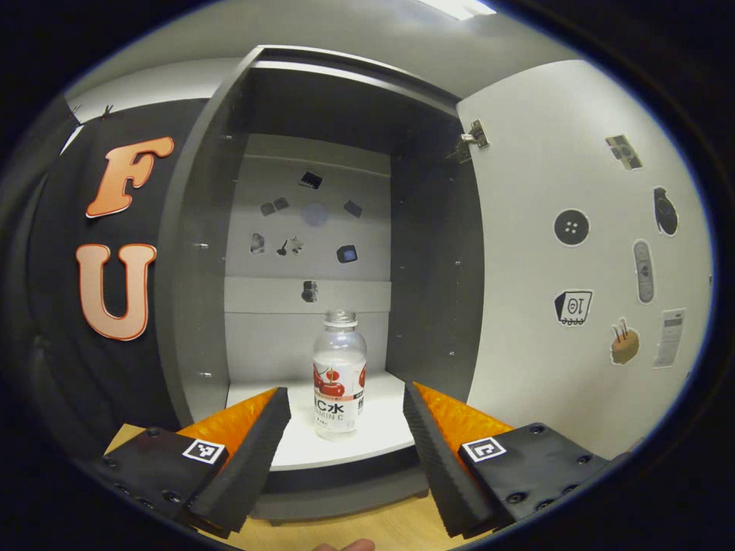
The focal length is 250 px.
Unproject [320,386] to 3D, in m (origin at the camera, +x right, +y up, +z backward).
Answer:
(-0.053, -0.149, -0.257)

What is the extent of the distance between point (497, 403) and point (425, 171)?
47.6 centimetres

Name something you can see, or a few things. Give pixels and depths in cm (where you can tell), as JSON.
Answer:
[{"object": "clear bottle", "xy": [339, 374]}, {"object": "open grey cabinet", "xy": [200, 252], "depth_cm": 22.3}, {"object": "white cabinet door", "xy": [583, 252]}]

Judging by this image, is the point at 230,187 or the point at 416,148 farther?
the point at 416,148

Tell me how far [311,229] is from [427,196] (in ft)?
0.829

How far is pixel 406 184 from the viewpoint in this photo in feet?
1.693

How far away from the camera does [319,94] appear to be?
288mm

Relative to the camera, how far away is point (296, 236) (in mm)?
486

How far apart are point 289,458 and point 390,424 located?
16.1 centimetres

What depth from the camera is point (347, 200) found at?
54.3 cm

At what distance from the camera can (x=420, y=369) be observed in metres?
0.428

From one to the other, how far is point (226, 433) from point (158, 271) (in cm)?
13.7

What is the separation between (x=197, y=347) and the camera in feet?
0.668

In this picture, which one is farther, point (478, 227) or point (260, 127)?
point (260, 127)

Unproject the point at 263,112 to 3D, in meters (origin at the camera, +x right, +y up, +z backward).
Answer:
(-0.186, 0.357, -0.336)

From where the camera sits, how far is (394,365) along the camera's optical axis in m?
0.512

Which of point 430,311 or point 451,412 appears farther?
point 430,311

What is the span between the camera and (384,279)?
0.564 meters
